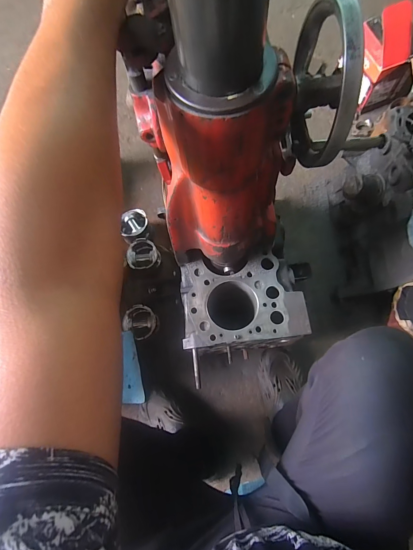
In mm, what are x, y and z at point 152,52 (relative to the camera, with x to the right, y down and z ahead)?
(-48, -200, 268)

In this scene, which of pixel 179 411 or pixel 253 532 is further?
pixel 179 411

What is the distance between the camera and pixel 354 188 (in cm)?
71.4

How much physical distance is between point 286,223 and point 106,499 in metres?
0.898

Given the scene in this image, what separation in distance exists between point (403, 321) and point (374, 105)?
2.739 feet

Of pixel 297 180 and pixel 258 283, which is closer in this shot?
pixel 258 283

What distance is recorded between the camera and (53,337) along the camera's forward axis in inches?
5.16

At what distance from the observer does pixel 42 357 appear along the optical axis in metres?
0.125

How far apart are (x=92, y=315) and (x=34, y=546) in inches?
3.63

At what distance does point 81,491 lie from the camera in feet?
0.371

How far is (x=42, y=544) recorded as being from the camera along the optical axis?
0.099m

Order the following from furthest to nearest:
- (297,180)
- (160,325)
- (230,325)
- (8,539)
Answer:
(297,180) → (160,325) → (230,325) → (8,539)

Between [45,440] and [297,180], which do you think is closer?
[45,440]

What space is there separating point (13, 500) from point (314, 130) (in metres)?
1.237

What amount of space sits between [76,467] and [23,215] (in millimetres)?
120

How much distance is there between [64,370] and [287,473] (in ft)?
1.477

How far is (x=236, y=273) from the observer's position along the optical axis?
21.68 inches

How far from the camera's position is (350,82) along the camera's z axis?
263 millimetres

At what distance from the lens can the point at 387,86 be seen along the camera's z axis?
96.8 centimetres

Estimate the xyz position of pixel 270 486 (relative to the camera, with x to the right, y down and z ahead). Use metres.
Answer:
(0.104, 0.343, 0.444)

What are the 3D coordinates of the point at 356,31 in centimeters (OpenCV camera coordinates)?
(12.9, -20.9, 25.3)

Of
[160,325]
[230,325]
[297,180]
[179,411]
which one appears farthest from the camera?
[297,180]

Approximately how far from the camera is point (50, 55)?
18.6 cm
